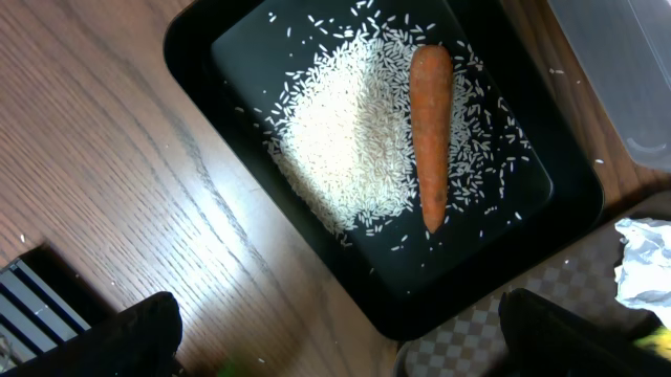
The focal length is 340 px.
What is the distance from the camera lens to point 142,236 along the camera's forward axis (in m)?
0.272

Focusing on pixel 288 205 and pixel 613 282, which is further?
pixel 613 282

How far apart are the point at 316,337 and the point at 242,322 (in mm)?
65

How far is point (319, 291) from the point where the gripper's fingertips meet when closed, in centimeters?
19.9

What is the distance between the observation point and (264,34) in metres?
0.236

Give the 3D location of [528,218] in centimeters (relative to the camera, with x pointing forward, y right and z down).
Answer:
(27.2, 15.3, 2.4)

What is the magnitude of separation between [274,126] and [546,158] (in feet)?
0.680

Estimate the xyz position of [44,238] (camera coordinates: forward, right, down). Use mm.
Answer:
(270, -235, 39)

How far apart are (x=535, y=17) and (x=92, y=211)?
14.25 inches

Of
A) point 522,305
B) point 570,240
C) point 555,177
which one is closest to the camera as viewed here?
point 522,305

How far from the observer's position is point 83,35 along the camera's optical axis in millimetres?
235

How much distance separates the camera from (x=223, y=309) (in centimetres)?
28.9

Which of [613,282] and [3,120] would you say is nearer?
[3,120]

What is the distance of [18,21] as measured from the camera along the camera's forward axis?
0.233 metres

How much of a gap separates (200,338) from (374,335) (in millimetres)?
152

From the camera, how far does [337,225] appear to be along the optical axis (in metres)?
0.269

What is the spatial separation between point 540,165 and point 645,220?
92mm

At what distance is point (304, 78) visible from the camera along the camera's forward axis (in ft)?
0.798

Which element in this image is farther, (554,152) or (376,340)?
(376,340)

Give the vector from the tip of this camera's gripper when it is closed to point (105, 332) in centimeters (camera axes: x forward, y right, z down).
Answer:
(-2.3, -4.9, -0.3)

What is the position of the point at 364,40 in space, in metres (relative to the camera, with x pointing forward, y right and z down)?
(0.238, 0.018, -0.105)

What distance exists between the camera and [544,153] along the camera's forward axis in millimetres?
256

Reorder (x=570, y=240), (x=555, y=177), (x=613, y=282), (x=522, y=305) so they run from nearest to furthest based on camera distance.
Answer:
(x=522, y=305) → (x=570, y=240) → (x=555, y=177) → (x=613, y=282)

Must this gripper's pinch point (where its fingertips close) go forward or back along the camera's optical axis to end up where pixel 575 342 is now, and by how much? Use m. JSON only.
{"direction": "back", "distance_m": 0.032}

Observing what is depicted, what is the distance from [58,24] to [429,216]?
0.297 meters

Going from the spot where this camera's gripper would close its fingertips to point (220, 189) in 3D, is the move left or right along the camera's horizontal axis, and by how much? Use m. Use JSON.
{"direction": "left", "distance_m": 0.090}

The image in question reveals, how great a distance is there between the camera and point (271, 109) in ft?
0.812
